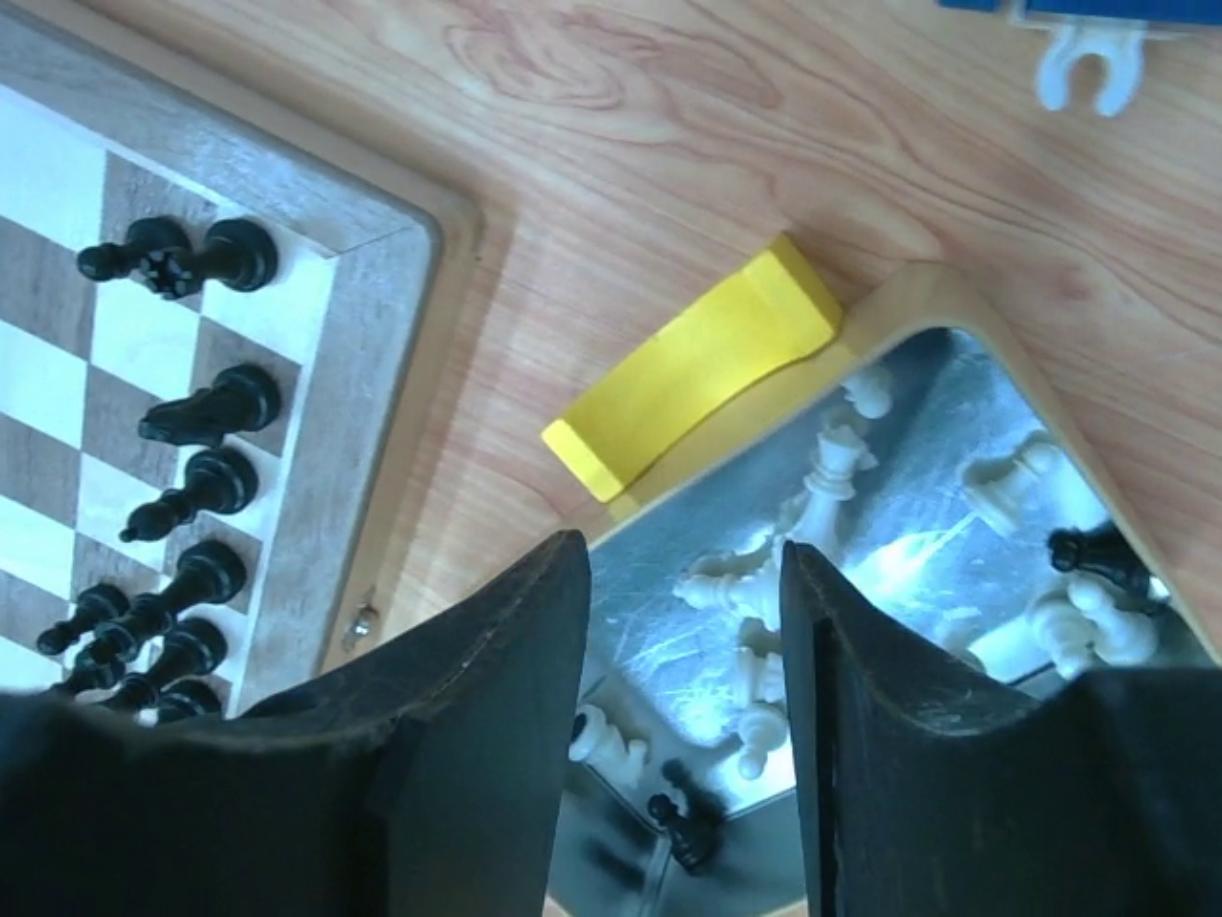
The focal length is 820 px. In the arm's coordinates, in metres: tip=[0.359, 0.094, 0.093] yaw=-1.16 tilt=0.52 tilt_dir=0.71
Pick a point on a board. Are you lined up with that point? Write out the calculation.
Board: at (65, 148)
Going straight down, the gripper lands at: (718, 471)
Offset right in the image ≈ -0.166 m
Offset up in the image ≈ 0.070 m
Image right, in the arm's axes = (cos(yaw), sin(yaw)) = (cos(-1.16), sin(-1.16)) = (0.399, -0.917)
Image up, in the arm's axes = (-sin(yaw), cos(yaw)) = (0.917, 0.399)
Move = offset right × image right + offset up × image up = -0.166 × (0.399, -0.917) + 0.070 × (0.917, 0.399) = (-0.002, 0.180) m
Goal = tip + move = (0.359, 0.094) + (-0.002, 0.180) = (0.357, 0.274) m
Distance to move = √((-0.002)² + 0.180²) = 0.180 m
Lined up (within 0.02 m)? 0.180 ≥ 0.02, so no
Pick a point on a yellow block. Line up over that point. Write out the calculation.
Yellow block: at (764, 319)
Going straight down, the gripper lands at: (718, 471)
Offset right in the image ≈ 0.008 m
Offset up in the image ≈ 0.030 m
Image right, in the arm's axes = (cos(yaw), sin(yaw)) = (cos(-1.16), sin(-1.16)) = (0.399, -0.917)
Image up, in the arm's axes = (-sin(yaw), cos(yaw)) = (0.917, 0.399)
Move = offset right × image right + offset up × image up = 0.008 × (0.399, -0.917) + 0.030 × (0.917, 0.399) = (0.031, 0.005) m
Goal = tip + move = (0.359, 0.094) + (0.031, 0.005) = (0.390, 0.099) m
Distance to move = √(0.031² + 0.005²) = 0.031 m
Lined up already (within 0.02 m)? 0.031 ≥ 0.02, so no
